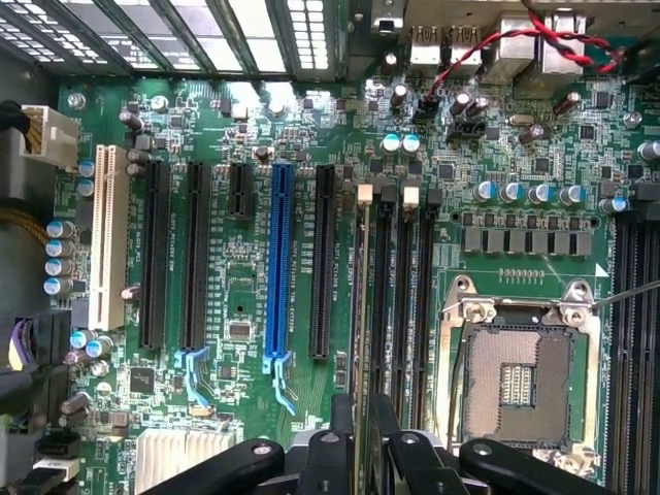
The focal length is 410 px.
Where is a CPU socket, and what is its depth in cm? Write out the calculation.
Position in the image: (515, 377)
Edges: (464, 384), (569, 387)
Size in the image = sqrt((569 - 464)**2 + (387 - 384)**2) = 105 px
Real size ~ 5.0 cm
Distance from the camera = focal length * real size / size in the image = 410 * 5.0 / 105 = 19.5 cm
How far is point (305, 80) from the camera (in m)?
0.199
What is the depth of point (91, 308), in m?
0.186
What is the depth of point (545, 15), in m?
0.166
